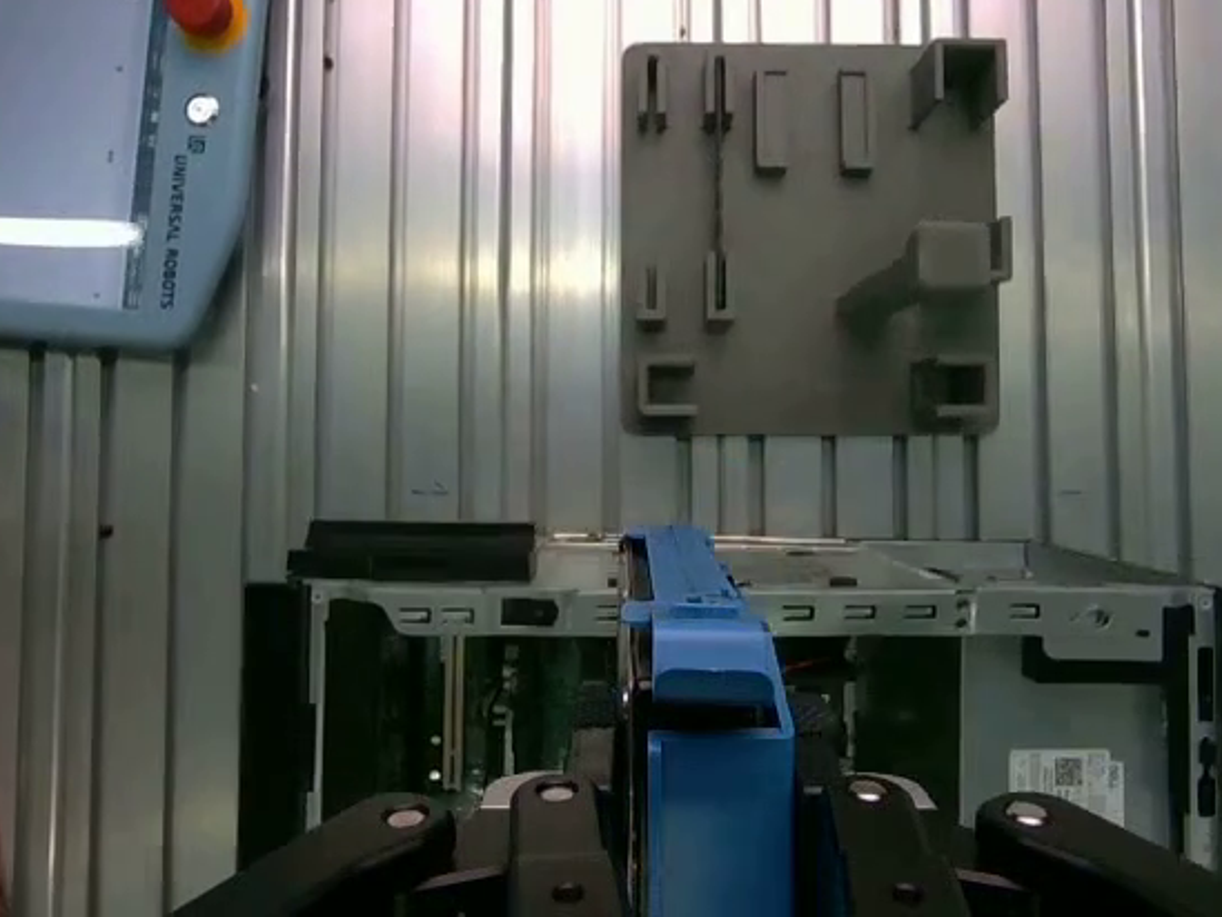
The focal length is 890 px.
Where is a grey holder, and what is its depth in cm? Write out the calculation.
Location: (818, 243)
Edges: (624, 238), (1009, 238)
Size in pixels = 1009 - 624 = 385 px
Physical size ≈ 20.1 cm
Depth = focal length * physical size / size in pixels = 890 * 20.1 / 385 = 46.5 cm
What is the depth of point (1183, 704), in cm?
31.9
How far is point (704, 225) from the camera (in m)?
0.484
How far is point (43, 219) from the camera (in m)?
0.457
